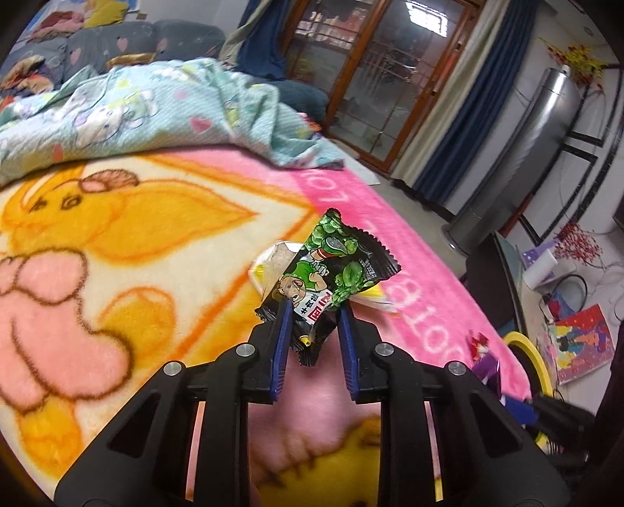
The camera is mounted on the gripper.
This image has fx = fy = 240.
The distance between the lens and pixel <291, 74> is 2.12 m.
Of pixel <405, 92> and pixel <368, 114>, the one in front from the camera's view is pixel <405, 92>.
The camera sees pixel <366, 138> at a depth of 2.23 m.
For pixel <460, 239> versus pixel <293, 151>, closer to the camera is pixel <293, 151>.
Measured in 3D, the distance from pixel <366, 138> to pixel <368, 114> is 0.26 m.
